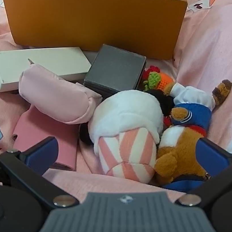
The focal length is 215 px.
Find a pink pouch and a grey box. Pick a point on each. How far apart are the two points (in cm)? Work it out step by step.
Pink pouch: pixel (57, 95), depth: about 21.4 cm
Grey box: pixel (114, 70), depth: about 31.2 cm
Difference across the image: about 6.4 cm
Depth difference = 31.2 - 21.4 = 9.8 cm
Total distance = sqrt(difference across the image^2 + depth difference^2) = sqrt(6.4^2 + 9.8^2) = 11.7 cm
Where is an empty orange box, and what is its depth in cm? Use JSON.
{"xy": [94, 21], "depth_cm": 32.7}
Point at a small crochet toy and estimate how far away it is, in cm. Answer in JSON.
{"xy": [157, 78], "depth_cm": 30.6}
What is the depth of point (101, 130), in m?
0.210
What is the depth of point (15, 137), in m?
0.228
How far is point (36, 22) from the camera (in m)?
0.330
